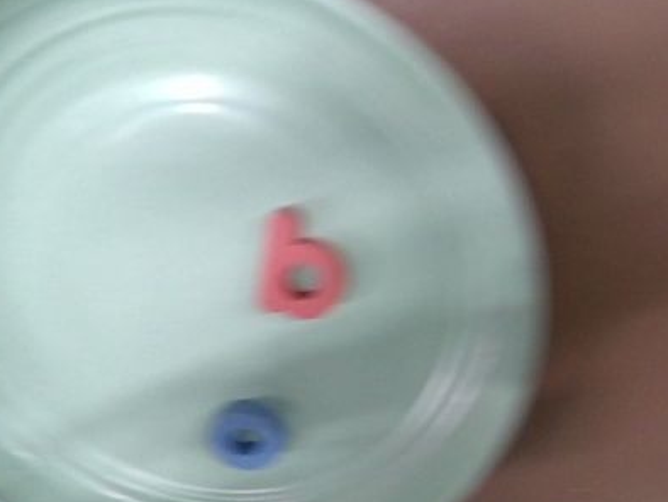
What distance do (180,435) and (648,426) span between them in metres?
0.162

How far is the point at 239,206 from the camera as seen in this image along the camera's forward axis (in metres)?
0.201

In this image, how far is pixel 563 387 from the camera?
0.214 m

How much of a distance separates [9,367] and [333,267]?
11.2 cm

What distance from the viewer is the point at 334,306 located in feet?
0.680

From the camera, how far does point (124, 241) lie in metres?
0.208

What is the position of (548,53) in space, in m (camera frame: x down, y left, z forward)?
(-0.055, -0.060, 0.183)

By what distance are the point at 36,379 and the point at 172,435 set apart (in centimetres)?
4.8

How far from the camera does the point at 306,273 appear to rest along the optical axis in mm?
203

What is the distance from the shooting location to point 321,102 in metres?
0.187

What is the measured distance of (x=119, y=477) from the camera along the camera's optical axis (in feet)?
0.753

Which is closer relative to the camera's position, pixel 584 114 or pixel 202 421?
pixel 584 114

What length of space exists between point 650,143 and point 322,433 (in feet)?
0.456

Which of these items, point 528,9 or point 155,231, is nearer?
point 528,9

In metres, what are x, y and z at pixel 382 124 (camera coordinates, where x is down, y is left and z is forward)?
(-0.035, -0.014, 0.185)

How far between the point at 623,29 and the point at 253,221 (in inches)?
4.69

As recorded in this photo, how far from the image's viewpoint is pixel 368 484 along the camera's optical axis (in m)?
0.220

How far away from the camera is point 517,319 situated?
184mm

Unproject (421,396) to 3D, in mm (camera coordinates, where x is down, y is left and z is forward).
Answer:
(47, -29, 211)

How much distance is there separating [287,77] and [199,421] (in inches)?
4.63
